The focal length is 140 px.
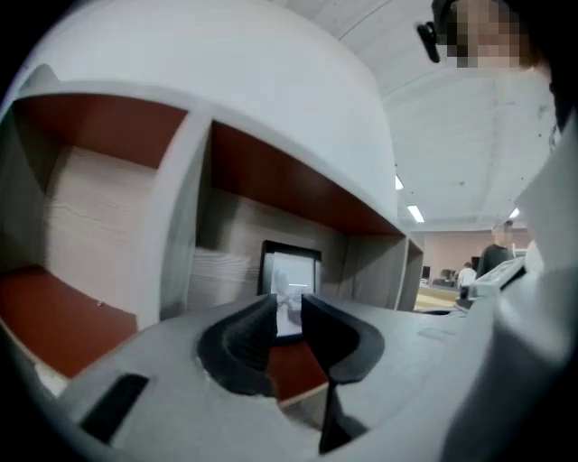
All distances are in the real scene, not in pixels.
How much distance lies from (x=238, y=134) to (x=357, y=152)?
411 millimetres

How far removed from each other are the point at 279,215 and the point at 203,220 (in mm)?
115

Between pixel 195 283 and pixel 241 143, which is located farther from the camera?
pixel 195 283

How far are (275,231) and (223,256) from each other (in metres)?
0.09

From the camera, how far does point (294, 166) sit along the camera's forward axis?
0.09 m

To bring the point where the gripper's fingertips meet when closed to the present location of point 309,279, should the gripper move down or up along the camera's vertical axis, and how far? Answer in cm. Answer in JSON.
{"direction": "down", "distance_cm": 3.4}

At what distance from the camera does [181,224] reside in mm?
74

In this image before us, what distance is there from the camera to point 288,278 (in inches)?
8.16

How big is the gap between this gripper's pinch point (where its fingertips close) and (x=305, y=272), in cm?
12.0

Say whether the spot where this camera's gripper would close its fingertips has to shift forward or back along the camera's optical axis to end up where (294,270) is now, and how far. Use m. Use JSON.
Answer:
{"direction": "forward", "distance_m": 0.105}

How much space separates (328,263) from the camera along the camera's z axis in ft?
0.91

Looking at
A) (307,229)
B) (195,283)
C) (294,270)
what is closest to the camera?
(195,283)

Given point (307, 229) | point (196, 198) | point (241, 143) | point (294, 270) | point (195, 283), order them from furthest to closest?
point (307, 229), point (294, 270), point (195, 283), point (196, 198), point (241, 143)

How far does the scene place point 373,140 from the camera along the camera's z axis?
0.43 m

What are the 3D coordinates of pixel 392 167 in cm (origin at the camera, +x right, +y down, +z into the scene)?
(48.6, -29.5, 52.5)

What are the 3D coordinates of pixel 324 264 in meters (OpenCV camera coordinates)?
(0.072, 0.074, 0.274)

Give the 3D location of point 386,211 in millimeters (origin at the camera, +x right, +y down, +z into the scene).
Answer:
(121, -23, 150)

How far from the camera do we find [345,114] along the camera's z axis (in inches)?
13.43

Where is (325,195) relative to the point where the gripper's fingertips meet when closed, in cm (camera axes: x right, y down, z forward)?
(2.7, -8.7, 2.0)

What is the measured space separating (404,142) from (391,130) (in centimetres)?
31.4

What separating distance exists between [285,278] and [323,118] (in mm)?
379

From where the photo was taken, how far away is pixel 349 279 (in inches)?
11.11

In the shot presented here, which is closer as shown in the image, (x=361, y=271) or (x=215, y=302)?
(x=215, y=302)

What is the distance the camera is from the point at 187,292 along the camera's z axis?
0.15 meters

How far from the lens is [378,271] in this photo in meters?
0.23

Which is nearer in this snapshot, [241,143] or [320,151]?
[241,143]

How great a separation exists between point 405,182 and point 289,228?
3415mm
